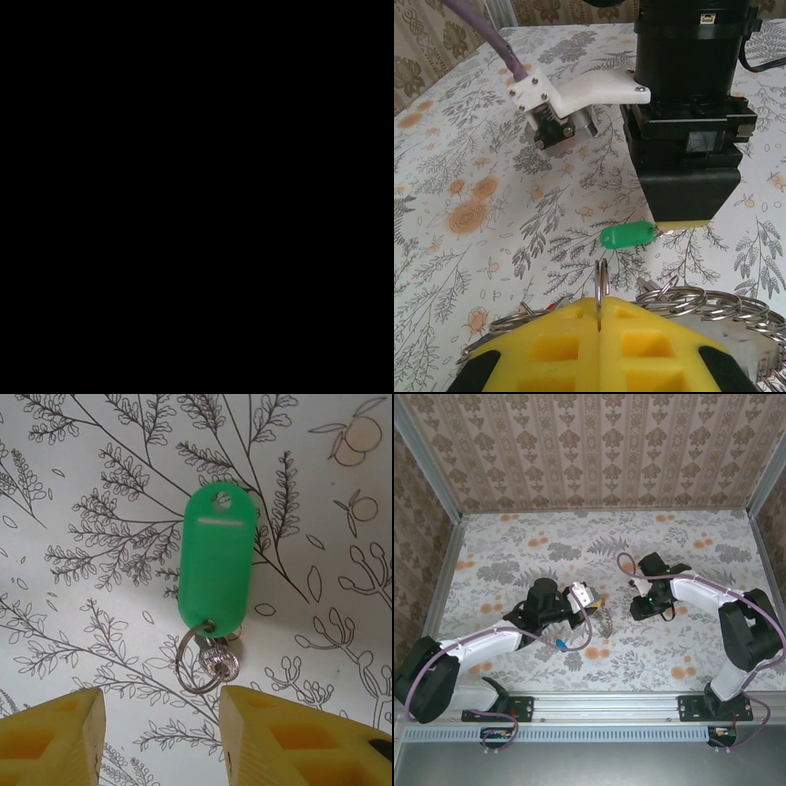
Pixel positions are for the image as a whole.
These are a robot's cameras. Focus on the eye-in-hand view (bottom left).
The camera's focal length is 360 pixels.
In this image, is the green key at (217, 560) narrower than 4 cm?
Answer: Yes
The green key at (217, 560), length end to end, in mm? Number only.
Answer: 49
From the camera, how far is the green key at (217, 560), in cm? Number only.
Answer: 10.8
